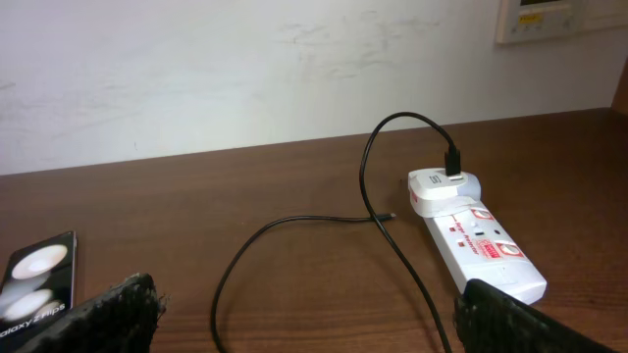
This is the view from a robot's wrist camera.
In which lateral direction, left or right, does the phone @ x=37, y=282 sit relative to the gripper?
Left, that's it.
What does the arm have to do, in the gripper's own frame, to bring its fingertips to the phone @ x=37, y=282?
It's 30.7 cm to the left, 18.4 cm down and 19.6 cm forward.
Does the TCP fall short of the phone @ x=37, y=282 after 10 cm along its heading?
Yes
